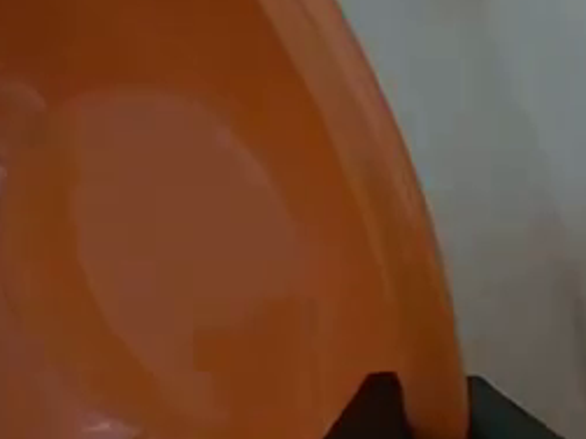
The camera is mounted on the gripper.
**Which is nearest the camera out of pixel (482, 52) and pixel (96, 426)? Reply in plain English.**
Pixel (96, 426) is nearer.

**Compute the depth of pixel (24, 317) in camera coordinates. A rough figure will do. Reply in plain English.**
Somewhere near 15 cm.

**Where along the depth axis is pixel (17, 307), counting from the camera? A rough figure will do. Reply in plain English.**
That's 15 cm.

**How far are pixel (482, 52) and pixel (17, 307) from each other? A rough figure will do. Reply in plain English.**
Somewhere around 23 cm.

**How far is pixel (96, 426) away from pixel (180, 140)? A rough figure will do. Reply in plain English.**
My estimate is 6 cm.

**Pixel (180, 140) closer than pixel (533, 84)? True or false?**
True.

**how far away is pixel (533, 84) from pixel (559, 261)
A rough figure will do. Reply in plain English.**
Close to 7 cm.

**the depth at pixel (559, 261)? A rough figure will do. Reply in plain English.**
28 cm, roughly.

